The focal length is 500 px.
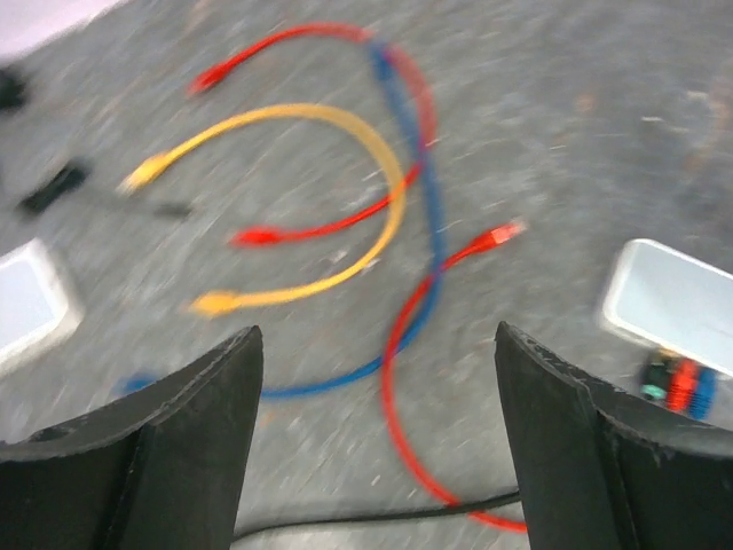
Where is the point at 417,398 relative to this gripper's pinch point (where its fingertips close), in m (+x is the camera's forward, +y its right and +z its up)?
(0.204, 0.032, -0.069)

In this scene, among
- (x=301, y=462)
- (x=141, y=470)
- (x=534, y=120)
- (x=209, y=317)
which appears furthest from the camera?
(x=534, y=120)

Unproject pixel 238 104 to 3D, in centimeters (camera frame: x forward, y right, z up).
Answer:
(43.4, -11.0, 14.7)

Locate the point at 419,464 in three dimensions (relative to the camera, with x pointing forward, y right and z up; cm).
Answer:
(34.0, 3.7, -13.1)

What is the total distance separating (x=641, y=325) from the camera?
33.5 centimetres

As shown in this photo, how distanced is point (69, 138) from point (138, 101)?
0.215 ft

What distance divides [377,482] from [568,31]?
41.2 centimetres

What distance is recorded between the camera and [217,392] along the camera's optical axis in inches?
4.17

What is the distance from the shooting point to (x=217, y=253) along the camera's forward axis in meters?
0.395

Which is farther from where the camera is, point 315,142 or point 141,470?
point 315,142

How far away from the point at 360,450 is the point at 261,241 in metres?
0.173

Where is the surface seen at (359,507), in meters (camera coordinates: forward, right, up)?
(0.335, -0.005, -0.157)

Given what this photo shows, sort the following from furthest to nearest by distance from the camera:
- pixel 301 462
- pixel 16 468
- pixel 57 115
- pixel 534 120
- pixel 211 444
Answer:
1. pixel 57 115
2. pixel 534 120
3. pixel 301 462
4. pixel 211 444
5. pixel 16 468

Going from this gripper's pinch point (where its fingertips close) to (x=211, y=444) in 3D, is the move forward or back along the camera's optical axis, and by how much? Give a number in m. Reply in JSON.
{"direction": "back", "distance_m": 0.046}

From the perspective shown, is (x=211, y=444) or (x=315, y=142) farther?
(x=315, y=142)

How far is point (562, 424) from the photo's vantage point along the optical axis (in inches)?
3.64

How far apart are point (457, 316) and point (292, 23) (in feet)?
1.006

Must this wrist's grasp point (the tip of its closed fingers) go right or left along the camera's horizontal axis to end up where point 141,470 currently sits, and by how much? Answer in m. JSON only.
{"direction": "left", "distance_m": 0.038}

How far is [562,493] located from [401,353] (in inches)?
10.68

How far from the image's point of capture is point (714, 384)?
32.9 cm

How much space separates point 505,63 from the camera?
16.92 inches

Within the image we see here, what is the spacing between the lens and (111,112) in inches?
17.32

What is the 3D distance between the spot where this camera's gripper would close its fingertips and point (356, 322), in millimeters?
224

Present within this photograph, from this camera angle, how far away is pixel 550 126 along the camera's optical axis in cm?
40.9

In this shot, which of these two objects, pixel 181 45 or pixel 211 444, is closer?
pixel 211 444

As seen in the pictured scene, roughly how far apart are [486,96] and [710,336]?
0.254 meters

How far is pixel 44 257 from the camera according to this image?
40.4 cm
